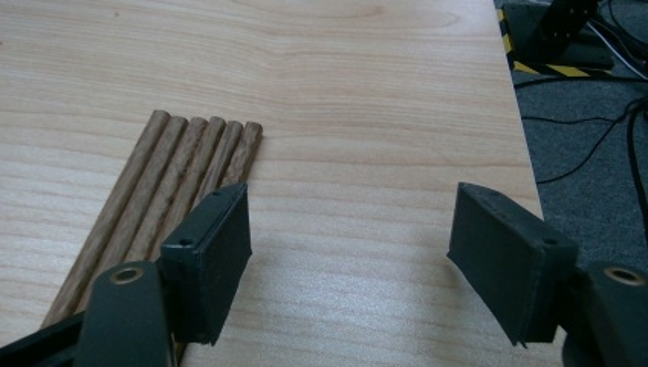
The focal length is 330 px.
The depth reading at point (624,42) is 107.0 centimetres.
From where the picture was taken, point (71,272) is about 10.4 centimetres away.
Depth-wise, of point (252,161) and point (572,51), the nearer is point (252,161).
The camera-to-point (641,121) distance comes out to 94.7 centimetres.
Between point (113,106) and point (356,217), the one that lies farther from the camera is point (113,106).
